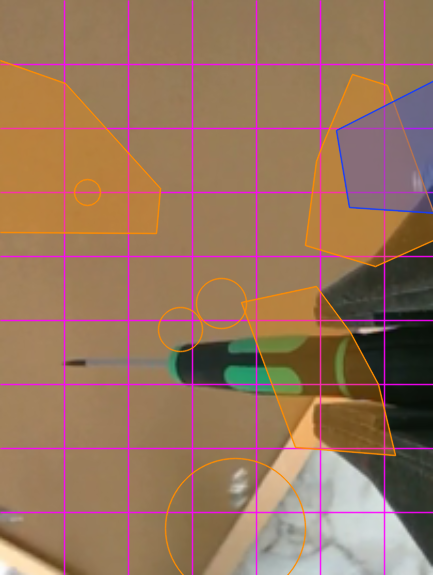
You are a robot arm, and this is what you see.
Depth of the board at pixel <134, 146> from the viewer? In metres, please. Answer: ~0.356 m
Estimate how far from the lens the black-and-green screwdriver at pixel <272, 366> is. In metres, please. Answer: ~0.135 m
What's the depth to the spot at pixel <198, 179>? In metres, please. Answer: ~0.354 m
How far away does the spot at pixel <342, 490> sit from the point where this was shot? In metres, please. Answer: ~0.391 m
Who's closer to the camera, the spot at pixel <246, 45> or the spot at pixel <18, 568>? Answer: the spot at pixel <246, 45>
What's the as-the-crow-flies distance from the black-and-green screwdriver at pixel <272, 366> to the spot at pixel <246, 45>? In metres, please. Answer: ~0.242 m
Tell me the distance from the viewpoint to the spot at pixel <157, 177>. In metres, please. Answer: ~0.358 m
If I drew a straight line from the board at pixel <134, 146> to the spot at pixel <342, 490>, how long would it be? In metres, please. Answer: ~0.228 m
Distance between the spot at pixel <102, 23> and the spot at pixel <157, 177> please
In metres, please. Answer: ~0.079 m
